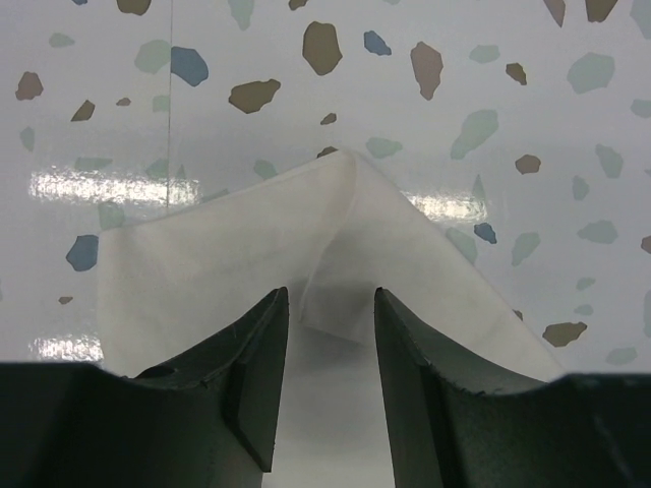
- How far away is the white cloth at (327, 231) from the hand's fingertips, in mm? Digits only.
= 27
